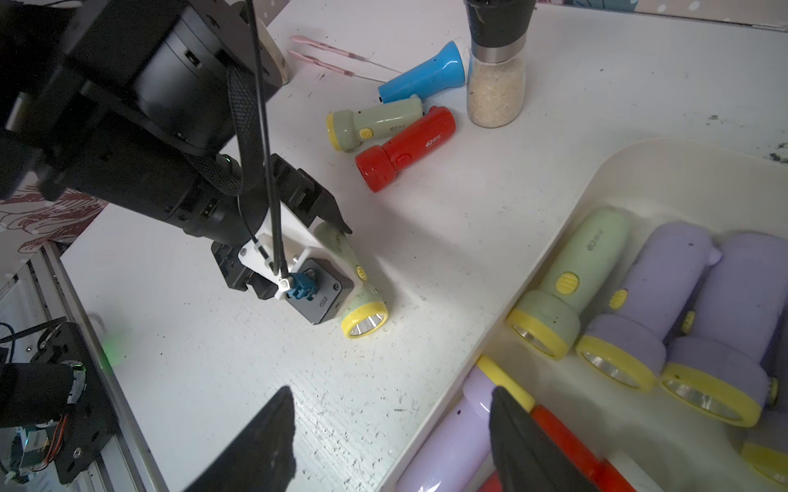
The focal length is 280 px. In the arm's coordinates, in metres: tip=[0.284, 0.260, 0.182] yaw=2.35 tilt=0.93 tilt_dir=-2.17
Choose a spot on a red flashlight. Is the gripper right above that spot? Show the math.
Red flashlight: pixel (409, 145)
Going straight down, the gripper lands at: (442, 390)
Offset right in the image: about -0.015 m
Offset up in the image: about 0.231 m
Image right, in the arm's axes = (cos(yaw), sin(yaw)) = (cos(2.35), sin(2.35)) = (-0.703, 0.711)
Image up, in the arm's axes = (-sin(yaw), cos(yaw)) = (-0.711, -0.703)
Move = offset right * image right + offset up * image up = -0.015 * (-0.703, 0.711) + 0.231 * (-0.711, -0.703) = (-0.154, -0.173) m
New position = tip + move = (0.284, 0.260) + (-0.154, -0.173) = (0.130, 0.087) m
Length of the move = sqrt((-0.154)^2 + (-0.173)^2) = 0.232 m
Lined up (within 0.02 m)? 0.232 >= 0.02, so no
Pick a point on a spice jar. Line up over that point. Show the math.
Spice jar: pixel (494, 94)
Going straight down, the gripper lands at: (442, 390)
Offset right in the image: about 0.079 m
Offset up in the image: about 0.261 m
Image right, in the arm's axes = (cos(yaw), sin(yaw)) = (cos(2.35), sin(2.35)) = (-0.703, 0.711)
Image up, in the arm's axes = (-sin(yaw), cos(yaw)) = (-0.711, -0.703)
Move = offset right * image right + offset up * image up = 0.079 * (-0.703, 0.711) + 0.261 * (-0.711, -0.703) = (-0.241, -0.127) m
New position = tip + move = (0.284, 0.260) + (-0.241, -0.127) = (0.043, 0.133) m
Length of the move = sqrt((-0.241)^2 + (-0.127)^2) = 0.272 m
Already lined up (within 0.02 m)? 0.272 >= 0.02, so no
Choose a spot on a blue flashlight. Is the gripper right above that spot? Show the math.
Blue flashlight: pixel (422, 76)
Going straight down, the gripper lands at: (442, 390)
Offset right in the image: about 0.004 m
Offset up in the image: about 0.325 m
Image right, in the arm's axes = (cos(yaw), sin(yaw)) = (cos(2.35), sin(2.35)) = (-0.703, 0.711)
Image up, in the arm's axes = (-sin(yaw), cos(yaw)) = (-0.711, -0.703)
Move = offset right * image right + offset up * image up = 0.004 * (-0.703, 0.711) + 0.325 * (-0.711, -0.703) = (-0.234, -0.226) m
New position = tip + move = (0.284, 0.260) + (-0.234, -0.226) = (0.050, 0.034) m
Length of the move = sqrt((-0.234)^2 + (-0.226)^2) = 0.325 m
Lined up (within 0.02 m)? 0.325 >= 0.02, so no
